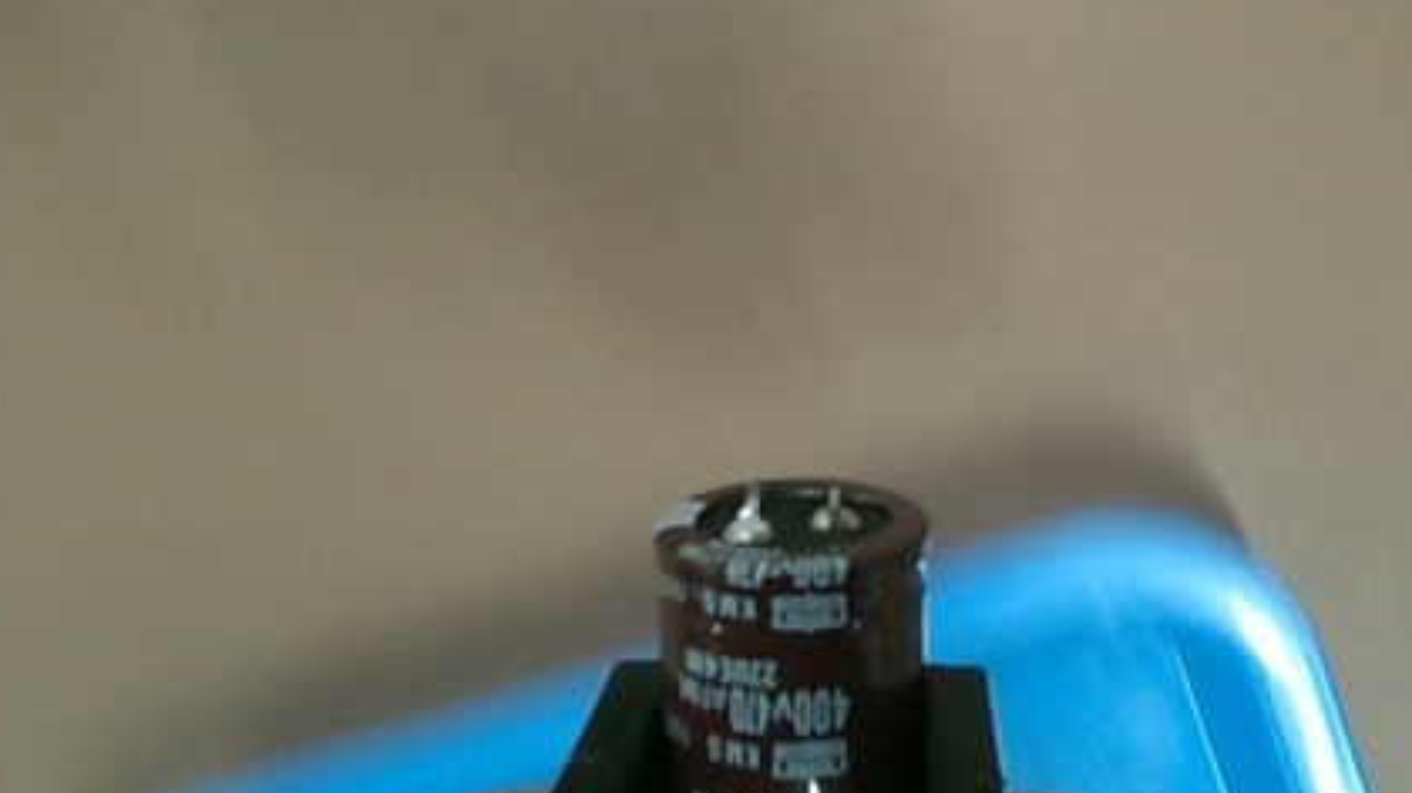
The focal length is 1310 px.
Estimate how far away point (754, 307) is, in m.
0.263
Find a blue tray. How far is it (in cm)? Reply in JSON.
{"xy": [1218, 646], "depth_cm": 23.9}
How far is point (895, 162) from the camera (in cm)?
25.8
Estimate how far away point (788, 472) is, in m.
0.265
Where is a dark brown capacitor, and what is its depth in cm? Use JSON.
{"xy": [791, 710], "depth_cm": 13.3}
